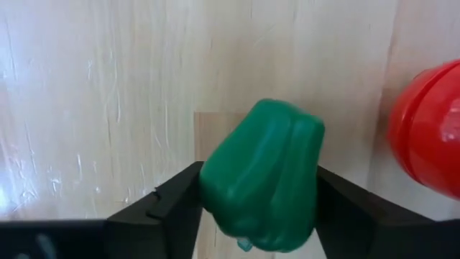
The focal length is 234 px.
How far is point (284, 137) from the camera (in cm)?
8.3
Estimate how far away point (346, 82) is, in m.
0.115
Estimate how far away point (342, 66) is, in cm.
11.4
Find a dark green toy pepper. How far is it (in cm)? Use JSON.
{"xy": [262, 176], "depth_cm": 8.0}
